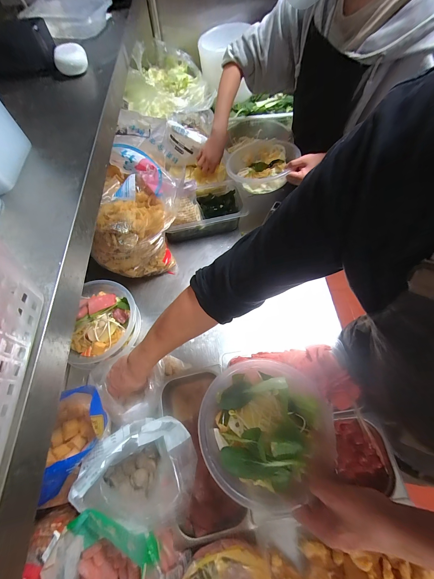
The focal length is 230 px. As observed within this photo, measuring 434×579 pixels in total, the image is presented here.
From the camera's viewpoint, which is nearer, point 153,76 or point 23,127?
point 23,127

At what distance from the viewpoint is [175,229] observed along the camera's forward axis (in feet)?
2.519

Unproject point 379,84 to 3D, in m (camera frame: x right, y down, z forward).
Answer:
(0.381, -0.480, 0.555)

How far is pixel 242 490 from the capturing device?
367mm

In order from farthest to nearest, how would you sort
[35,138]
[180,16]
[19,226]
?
1. [180,16]
2. [35,138]
3. [19,226]

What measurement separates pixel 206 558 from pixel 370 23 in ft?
3.526

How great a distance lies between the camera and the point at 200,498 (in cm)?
47.2

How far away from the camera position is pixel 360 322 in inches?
22.18

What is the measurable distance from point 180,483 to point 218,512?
13.2 cm

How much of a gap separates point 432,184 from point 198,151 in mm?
855

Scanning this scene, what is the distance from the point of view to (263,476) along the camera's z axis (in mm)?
369

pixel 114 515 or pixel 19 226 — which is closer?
pixel 19 226

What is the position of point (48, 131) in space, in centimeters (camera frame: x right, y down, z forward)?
(-22.9, -21.5, 31.4)

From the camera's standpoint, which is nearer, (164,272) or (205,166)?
(164,272)

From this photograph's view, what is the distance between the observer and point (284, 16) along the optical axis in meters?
0.680

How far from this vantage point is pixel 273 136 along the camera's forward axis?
3.480 feet

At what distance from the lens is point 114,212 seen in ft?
1.957

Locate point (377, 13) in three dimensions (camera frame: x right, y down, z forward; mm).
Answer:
(340, -583, 504)

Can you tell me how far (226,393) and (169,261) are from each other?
0.479 m

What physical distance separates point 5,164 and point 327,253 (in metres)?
0.374

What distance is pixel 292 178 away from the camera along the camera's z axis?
68.9 centimetres

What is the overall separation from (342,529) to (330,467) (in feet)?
0.232

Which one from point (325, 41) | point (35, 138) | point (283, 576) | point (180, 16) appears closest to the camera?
point (35, 138)
